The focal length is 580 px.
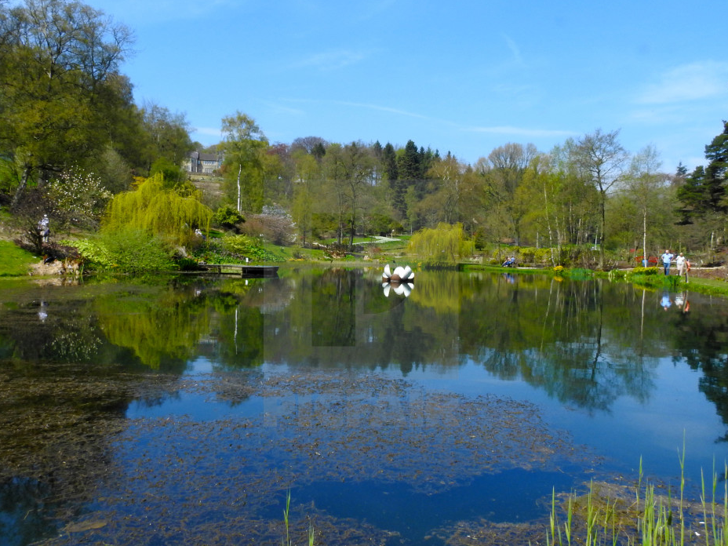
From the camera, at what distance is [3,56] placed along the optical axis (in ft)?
107

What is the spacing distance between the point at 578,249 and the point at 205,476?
4491cm

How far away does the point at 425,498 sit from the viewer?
4623 mm

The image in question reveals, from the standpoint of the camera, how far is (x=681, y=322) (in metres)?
15.9

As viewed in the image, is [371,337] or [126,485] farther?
[371,337]

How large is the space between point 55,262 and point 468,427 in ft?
78.8

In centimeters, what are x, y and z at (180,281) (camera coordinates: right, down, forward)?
(-831, 37, 2616)

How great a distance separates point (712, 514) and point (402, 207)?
68.6 metres

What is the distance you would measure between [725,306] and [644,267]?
1829 centimetres

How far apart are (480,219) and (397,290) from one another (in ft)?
112

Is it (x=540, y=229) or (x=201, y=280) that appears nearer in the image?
(x=201, y=280)

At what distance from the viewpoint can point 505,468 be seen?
5.30 m

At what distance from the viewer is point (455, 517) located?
432 cm

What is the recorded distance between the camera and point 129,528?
13.0 feet

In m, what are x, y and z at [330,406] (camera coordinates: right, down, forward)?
(-0.41, 1.63, 7.10)

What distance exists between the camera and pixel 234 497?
14.7 ft

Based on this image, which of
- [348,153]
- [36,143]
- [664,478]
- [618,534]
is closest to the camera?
[618,534]

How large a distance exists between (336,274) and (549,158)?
2960 centimetres

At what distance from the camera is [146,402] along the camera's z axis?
278 inches

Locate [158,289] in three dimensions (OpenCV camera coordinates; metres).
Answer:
(-7.77, 0.60, 21.93)

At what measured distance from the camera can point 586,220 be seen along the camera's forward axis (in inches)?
1793

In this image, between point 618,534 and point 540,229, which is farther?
point 540,229

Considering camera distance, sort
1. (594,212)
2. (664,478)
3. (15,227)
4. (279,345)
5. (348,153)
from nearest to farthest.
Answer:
(664,478) → (279,345) → (15,227) → (594,212) → (348,153)
